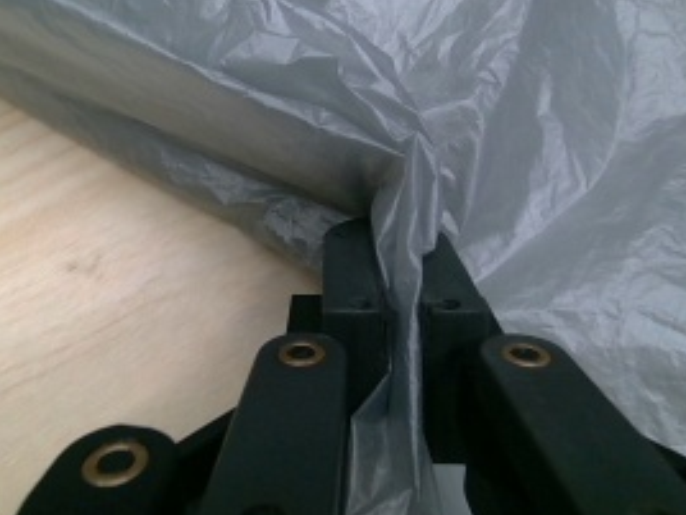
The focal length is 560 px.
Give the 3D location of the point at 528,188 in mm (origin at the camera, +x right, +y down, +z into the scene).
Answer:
(39, -14, 116)

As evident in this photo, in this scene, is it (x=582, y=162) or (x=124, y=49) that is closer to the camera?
(x=124, y=49)

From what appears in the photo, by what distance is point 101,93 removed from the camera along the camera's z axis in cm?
10.2

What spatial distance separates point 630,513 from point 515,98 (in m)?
0.099

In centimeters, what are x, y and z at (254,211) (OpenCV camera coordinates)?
(-1.5, -0.8, 9.7)

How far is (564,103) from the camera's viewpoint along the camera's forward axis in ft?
0.430

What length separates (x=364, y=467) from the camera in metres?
0.081

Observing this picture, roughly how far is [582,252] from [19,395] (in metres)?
0.111

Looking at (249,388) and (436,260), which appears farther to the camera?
(436,260)

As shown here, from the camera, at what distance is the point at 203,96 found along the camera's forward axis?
0.095m

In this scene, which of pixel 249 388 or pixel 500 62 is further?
pixel 500 62

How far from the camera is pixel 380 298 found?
83mm

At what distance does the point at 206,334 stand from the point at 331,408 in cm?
5.2

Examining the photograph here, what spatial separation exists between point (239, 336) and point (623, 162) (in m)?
0.094

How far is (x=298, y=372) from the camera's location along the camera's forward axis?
70 mm

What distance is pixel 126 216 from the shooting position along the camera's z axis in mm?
117

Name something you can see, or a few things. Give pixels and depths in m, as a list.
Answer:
- bag (615, 149): 0.129 m

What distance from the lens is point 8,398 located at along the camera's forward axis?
4.01 inches
